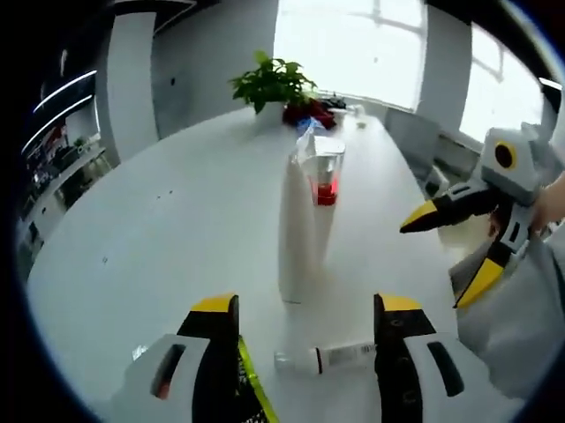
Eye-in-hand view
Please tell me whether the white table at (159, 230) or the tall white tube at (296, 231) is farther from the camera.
the white table

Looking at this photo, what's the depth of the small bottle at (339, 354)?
5.4 in

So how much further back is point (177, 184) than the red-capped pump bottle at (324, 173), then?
9.5 in

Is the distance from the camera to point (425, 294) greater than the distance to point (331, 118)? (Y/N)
N

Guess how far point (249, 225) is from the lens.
11.9 in

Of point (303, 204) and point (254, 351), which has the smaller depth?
point (303, 204)

